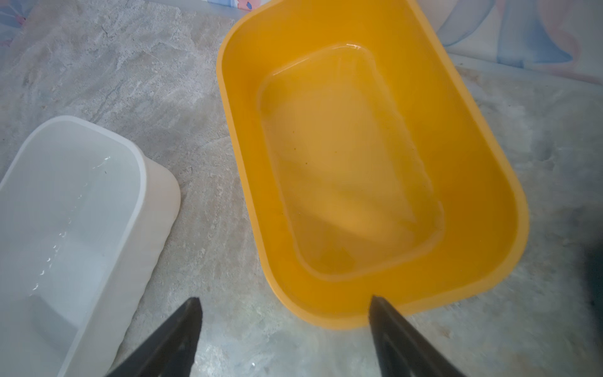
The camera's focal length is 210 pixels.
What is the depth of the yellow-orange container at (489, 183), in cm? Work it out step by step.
True size: about 16.5 cm
Edges: (241, 182), (485, 122)
Size in pixels = sqrt((485 - 241)^2 + (182 - 122)^2) = 251 px
Depth = focal length * true size / size in pixels = 210 * 16.5 / 251 = 13.8 cm
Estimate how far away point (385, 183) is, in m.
0.196
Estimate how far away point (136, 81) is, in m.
0.289
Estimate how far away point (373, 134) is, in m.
0.209
